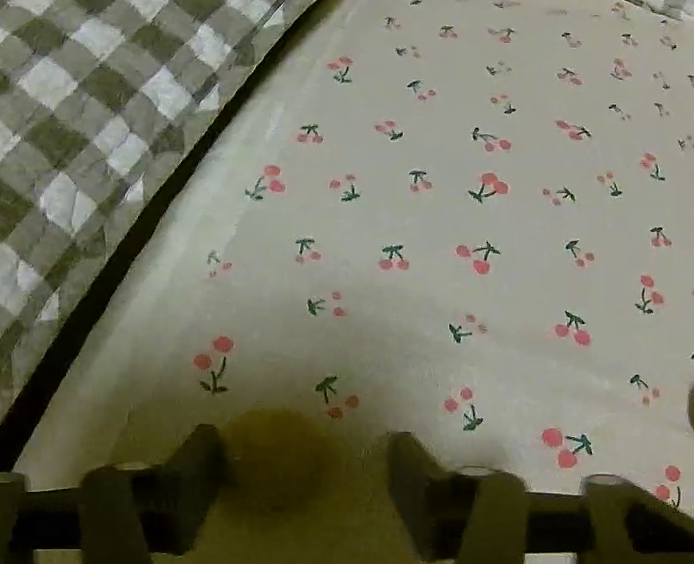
In camera coordinates, the surface at [332, 264] has a depth of 0.20 m.
In camera coordinates, the surface at [606, 542] has a depth of 0.07 m.
In camera coordinates, the surface at [632, 384] has a depth of 0.18 m.
